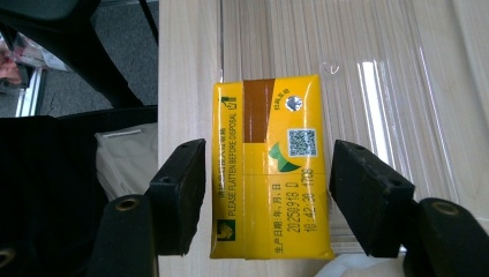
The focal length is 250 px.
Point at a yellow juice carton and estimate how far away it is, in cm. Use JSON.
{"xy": [269, 167], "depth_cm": 8.4}
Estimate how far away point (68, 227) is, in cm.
25.1
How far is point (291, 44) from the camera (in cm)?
22.5
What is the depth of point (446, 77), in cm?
19.9
